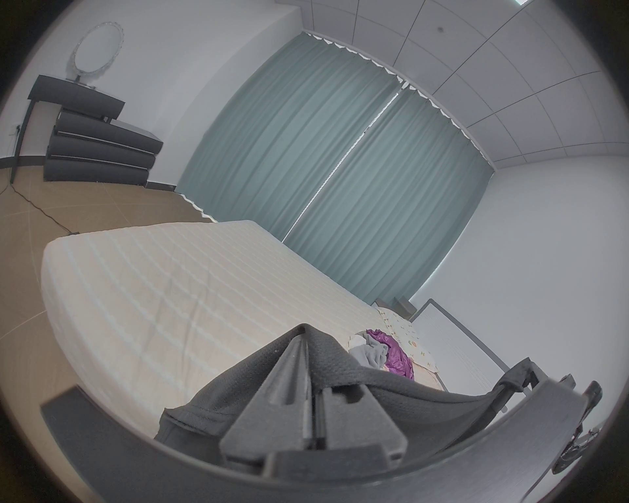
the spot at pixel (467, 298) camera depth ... 119 cm.
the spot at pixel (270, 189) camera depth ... 176 cm.
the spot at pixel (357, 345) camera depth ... 75 cm.
